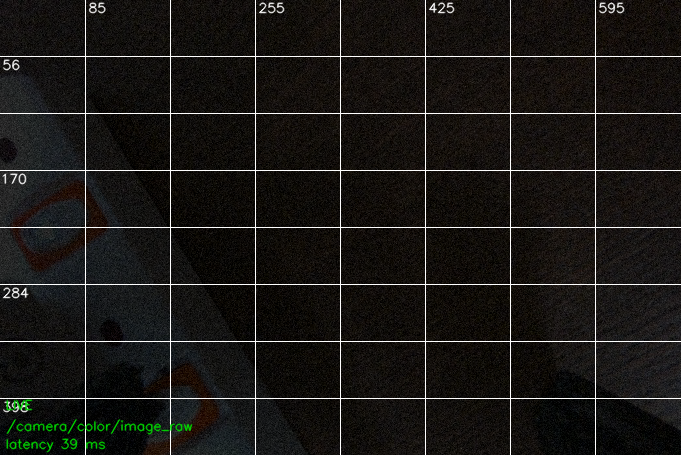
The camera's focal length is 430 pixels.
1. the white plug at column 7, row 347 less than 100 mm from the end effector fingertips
Yes
